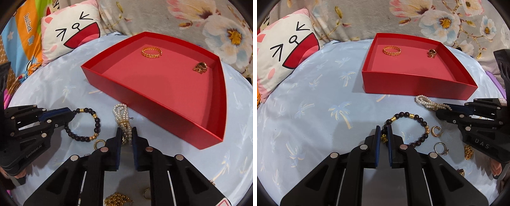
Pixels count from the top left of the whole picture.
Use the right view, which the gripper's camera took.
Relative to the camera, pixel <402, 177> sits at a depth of 8.8 centimeters.
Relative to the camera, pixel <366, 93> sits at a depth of 17.1 centimeters.
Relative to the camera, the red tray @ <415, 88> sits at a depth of 15.6 centimeters.
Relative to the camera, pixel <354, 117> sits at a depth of 13.9 centimeters.
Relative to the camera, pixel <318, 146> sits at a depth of 10.4 centimeters.
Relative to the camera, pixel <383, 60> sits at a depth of 24.1 centimeters.
